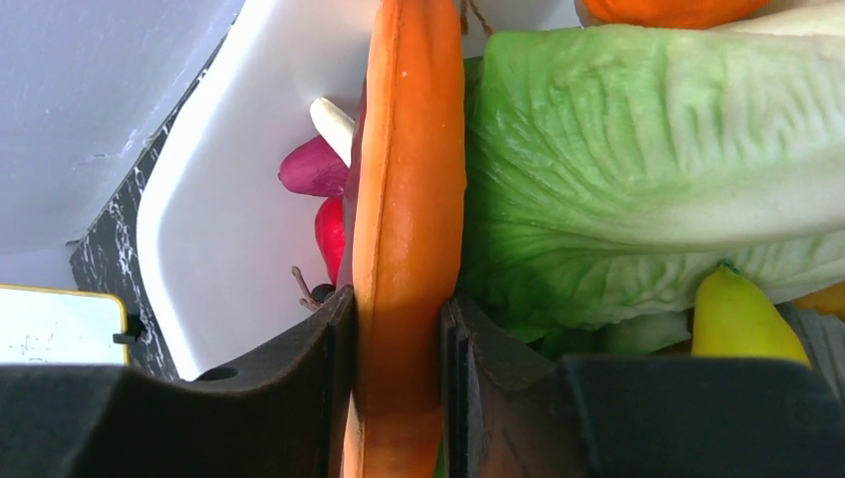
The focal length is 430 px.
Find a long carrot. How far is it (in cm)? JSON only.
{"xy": [412, 183], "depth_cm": 11.2}
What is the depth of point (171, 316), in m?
0.21
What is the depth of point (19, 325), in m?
0.59
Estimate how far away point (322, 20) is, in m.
0.15
